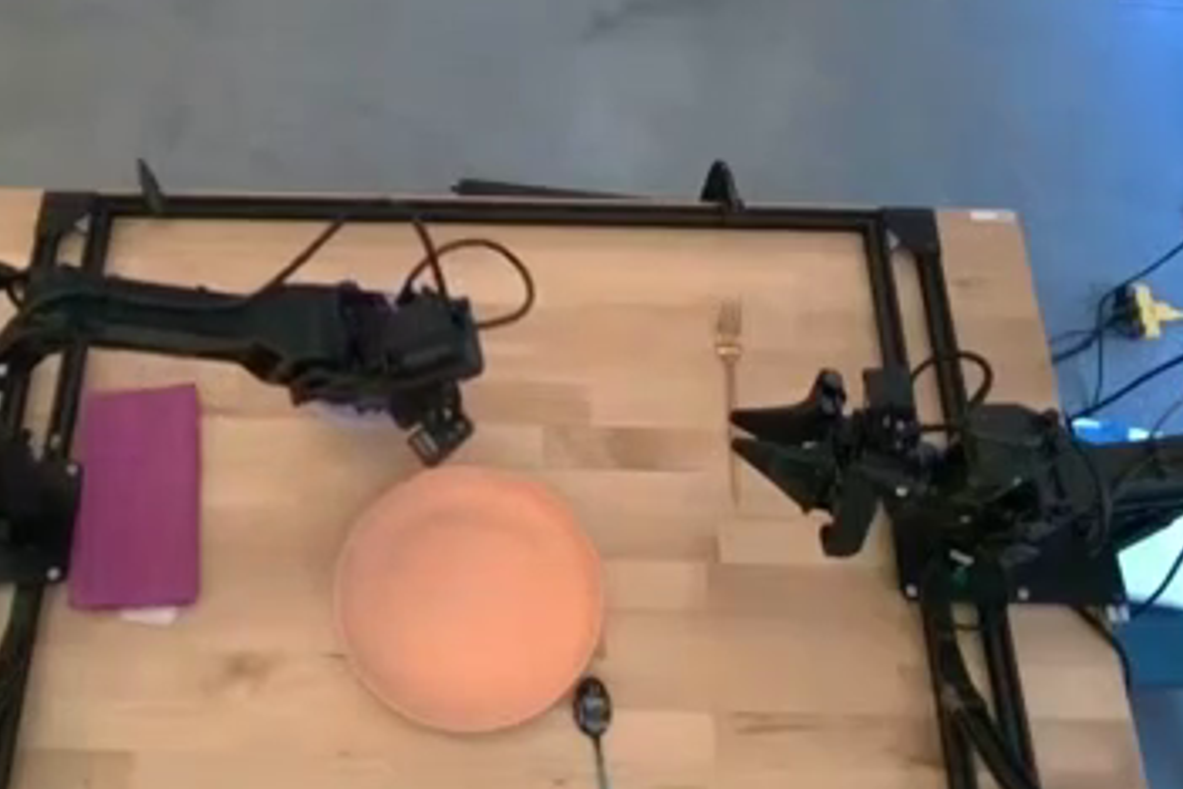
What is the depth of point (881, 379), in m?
0.836
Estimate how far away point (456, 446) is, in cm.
93.7
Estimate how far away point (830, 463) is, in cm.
82.2
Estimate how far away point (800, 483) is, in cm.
85.8
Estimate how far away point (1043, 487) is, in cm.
85.3
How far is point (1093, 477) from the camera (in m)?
0.854
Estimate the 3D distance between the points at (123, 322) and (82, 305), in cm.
2.7
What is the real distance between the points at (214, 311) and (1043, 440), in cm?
60.9
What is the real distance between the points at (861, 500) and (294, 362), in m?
0.426
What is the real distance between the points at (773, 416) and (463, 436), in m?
0.262
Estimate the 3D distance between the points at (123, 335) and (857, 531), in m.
0.547
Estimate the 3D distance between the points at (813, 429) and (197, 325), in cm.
51.1
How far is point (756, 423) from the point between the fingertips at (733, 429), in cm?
2.9
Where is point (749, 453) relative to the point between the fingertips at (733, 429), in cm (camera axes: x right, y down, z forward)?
0.8, 1.8, -2.1
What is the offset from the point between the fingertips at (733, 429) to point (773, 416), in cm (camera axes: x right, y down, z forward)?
3.6, -1.1, 1.1
